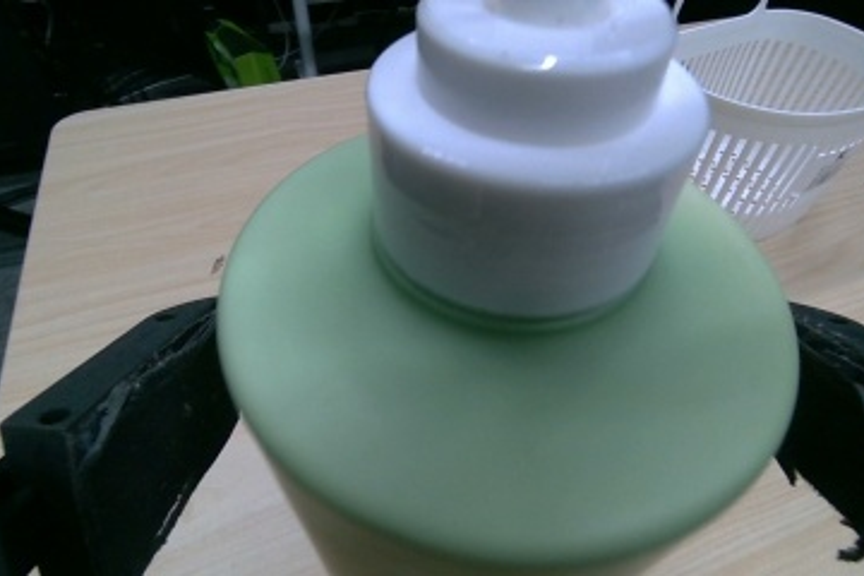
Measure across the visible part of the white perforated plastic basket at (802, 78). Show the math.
True size ≈ 13.3 cm
Opposite edges: (684, 29), (844, 160)
Size in the image = √((844 - 684)² + (160 - 29)²) = 207 px
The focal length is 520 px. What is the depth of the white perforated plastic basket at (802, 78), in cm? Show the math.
Depth = focal length × true size / size in the image = 520 × 13.3 / 207 = 33.4 cm
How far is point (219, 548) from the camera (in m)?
0.217
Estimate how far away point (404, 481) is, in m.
0.053
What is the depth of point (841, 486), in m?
0.070
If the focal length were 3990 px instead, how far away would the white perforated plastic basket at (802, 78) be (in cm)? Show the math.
Depth = focal length × true size / size in the image = 3990 × 13.3 / 207 = 256.4 cm
